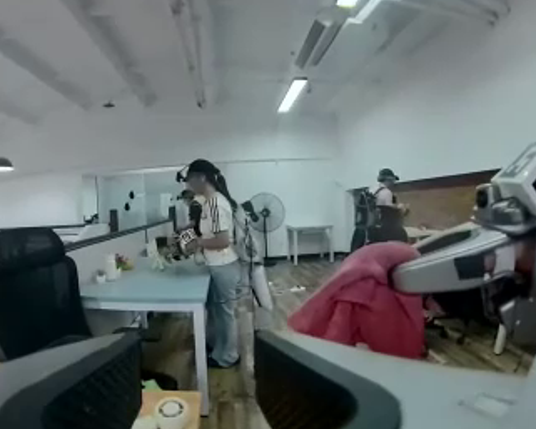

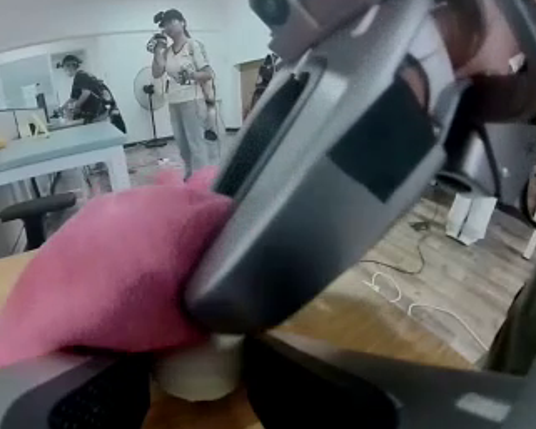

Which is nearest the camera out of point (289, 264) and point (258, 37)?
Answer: Point (289, 264).
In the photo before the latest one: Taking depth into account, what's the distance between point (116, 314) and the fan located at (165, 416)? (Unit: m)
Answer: 1.76 meters.
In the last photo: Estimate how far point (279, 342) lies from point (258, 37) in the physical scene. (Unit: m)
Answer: 5.27 meters.
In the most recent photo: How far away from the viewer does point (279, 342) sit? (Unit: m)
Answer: 0.07 meters.
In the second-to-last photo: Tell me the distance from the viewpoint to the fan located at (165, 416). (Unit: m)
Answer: 0.39 meters.
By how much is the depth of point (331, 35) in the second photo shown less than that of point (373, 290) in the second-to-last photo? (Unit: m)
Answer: 0.12 meters.
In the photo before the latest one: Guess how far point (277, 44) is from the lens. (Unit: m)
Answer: 3.37 meters.
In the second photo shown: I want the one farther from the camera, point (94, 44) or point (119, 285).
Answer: Point (94, 44).
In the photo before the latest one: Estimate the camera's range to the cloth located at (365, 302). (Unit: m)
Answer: 0.21 meters.
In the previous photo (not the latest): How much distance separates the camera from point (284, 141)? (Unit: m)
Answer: 5.53 meters.
